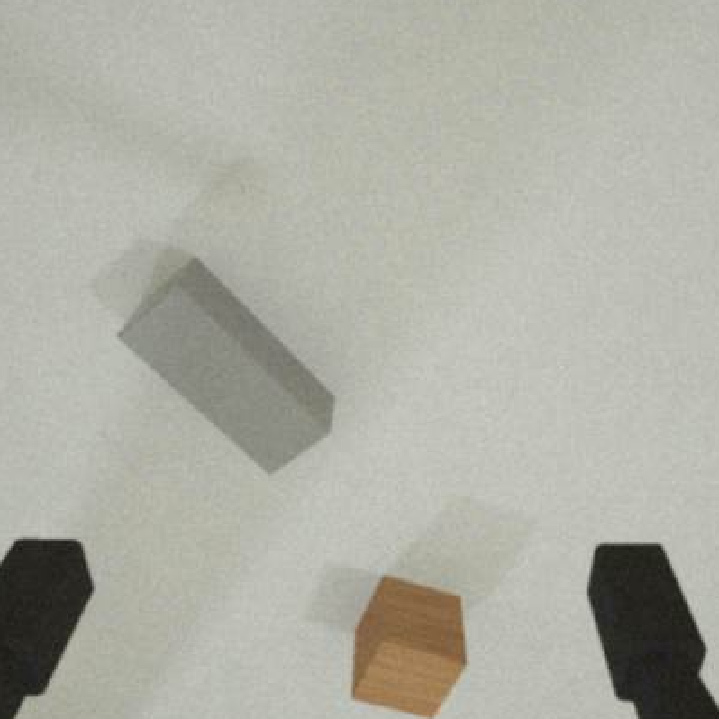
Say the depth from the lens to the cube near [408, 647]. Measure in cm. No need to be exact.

25cm

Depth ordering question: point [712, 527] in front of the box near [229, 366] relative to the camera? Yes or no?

no

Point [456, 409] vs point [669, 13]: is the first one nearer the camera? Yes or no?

no

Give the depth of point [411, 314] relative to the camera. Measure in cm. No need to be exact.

23cm

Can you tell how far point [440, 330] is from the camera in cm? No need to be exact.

23cm

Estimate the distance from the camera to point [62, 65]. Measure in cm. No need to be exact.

20cm

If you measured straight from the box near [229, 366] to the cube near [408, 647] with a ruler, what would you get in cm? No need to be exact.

12cm

